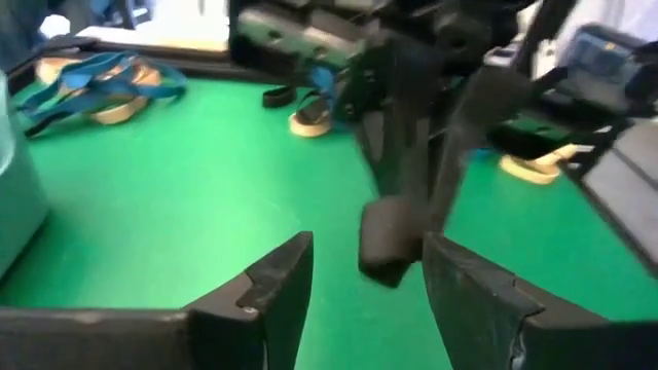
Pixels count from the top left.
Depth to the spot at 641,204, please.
1647 millimeters
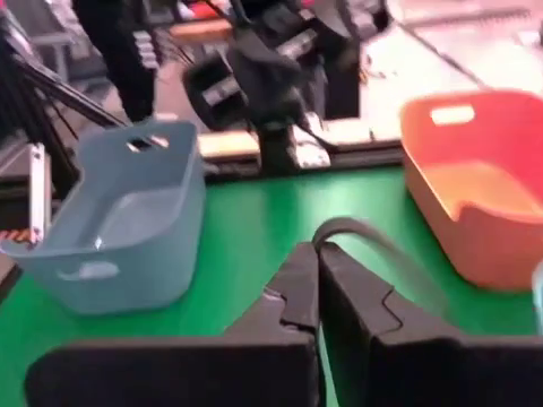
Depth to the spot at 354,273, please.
82 millimeters
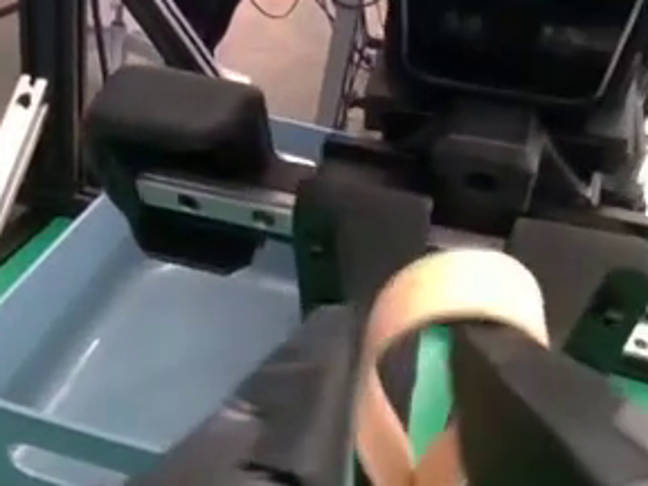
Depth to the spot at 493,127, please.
159 millimeters
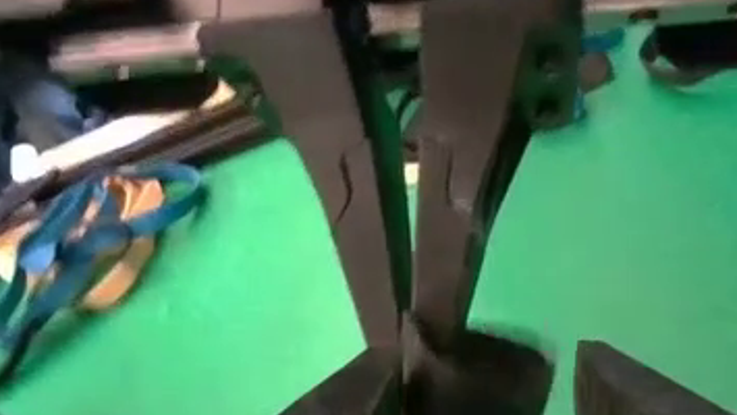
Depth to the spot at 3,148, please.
2429 millimeters
